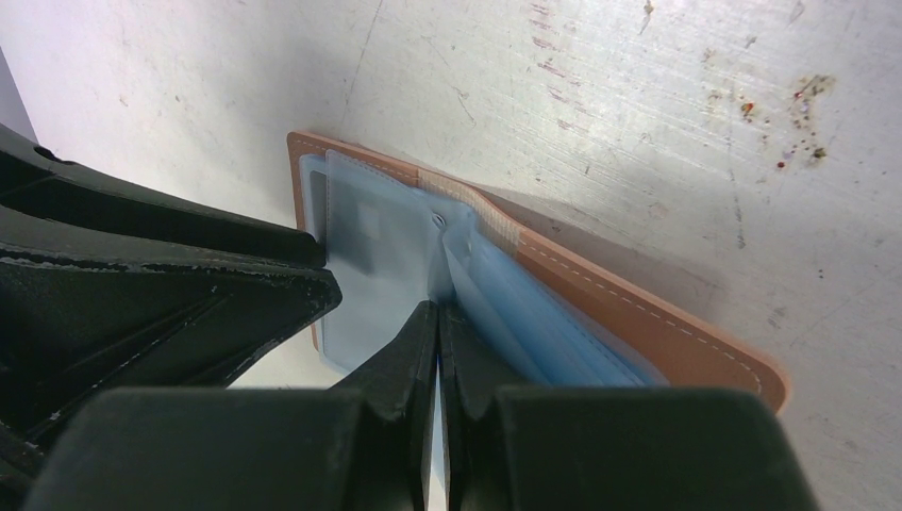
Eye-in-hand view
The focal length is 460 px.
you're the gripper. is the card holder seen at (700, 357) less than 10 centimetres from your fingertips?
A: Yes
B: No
A: Yes
